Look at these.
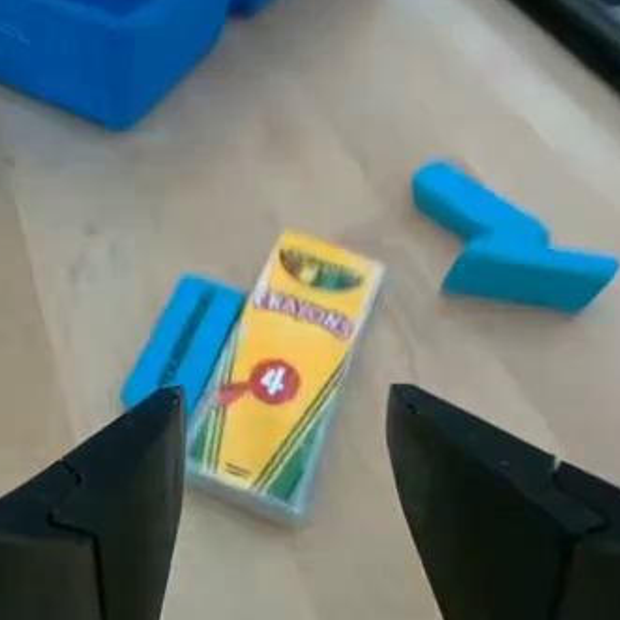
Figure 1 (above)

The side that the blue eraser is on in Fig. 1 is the left.
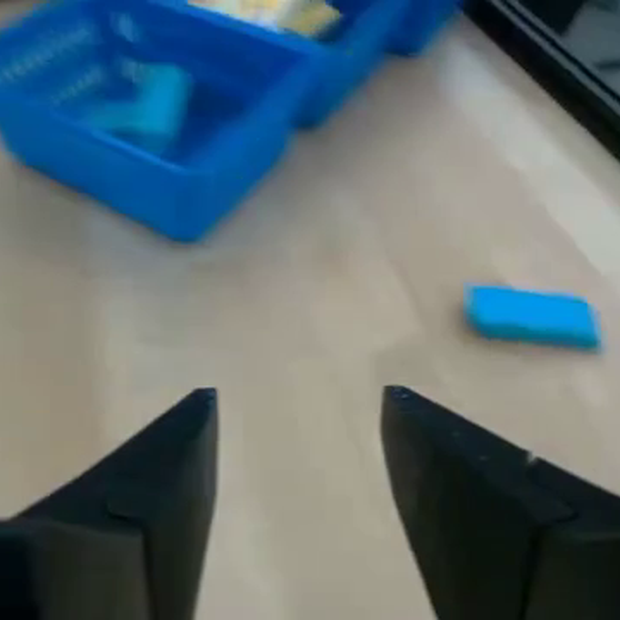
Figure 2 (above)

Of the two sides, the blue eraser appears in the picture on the right.
